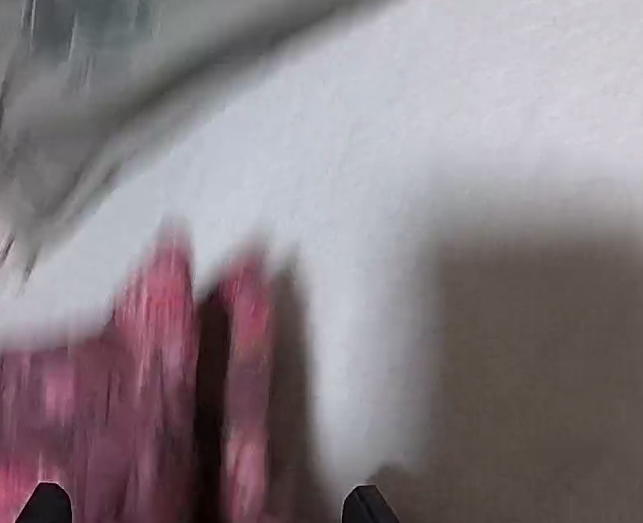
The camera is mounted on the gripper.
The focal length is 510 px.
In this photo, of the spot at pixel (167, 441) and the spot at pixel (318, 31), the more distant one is the spot at pixel (318, 31).
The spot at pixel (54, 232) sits 41 cm from the camera.
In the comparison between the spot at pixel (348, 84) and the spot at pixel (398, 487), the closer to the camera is the spot at pixel (398, 487).
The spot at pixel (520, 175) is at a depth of 15 cm.
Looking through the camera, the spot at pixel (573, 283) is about 12 cm away.
